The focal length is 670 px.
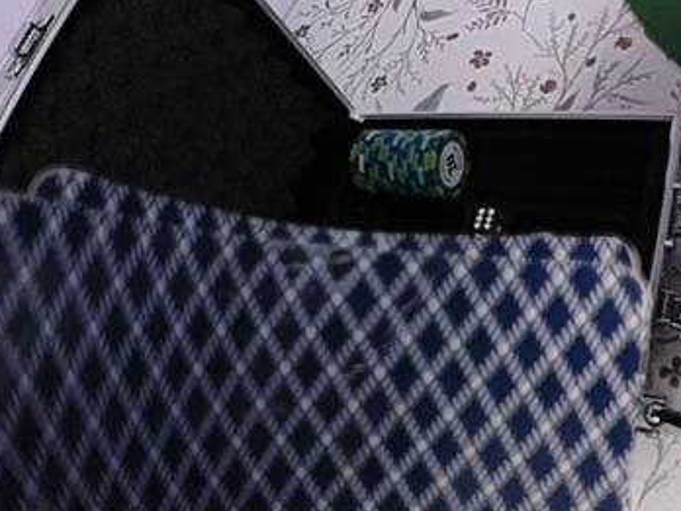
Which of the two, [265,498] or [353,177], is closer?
[265,498]

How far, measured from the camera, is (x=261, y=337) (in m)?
0.05

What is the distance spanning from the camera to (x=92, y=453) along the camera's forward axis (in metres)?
0.05

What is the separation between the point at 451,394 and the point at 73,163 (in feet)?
0.85

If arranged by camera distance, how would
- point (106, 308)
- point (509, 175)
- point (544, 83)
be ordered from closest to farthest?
1. point (106, 308)
2. point (509, 175)
3. point (544, 83)

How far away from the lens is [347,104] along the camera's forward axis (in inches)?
16.18

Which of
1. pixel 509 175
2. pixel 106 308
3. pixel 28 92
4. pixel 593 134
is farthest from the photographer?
pixel 509 175

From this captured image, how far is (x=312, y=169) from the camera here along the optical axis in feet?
1.32

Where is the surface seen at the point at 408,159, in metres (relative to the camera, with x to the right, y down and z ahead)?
(0.038, -0.054, 0.371)

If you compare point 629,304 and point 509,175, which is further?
point 509,175

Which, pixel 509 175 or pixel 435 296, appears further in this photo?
pixel 509 175

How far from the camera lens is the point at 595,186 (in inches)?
12.83

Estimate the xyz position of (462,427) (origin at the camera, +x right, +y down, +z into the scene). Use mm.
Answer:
(10, 14, 53)

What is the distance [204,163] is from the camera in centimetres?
33.8

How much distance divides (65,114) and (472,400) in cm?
25.6

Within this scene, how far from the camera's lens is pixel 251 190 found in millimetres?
368

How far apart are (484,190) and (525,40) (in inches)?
4.82

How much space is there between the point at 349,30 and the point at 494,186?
22.9 centimetres

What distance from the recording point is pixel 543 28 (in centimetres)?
41.1

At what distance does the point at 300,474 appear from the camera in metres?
0.05

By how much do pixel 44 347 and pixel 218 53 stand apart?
0.31 meters

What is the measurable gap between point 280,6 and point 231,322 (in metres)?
0.58

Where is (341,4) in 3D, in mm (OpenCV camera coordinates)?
(0, -215, 546)
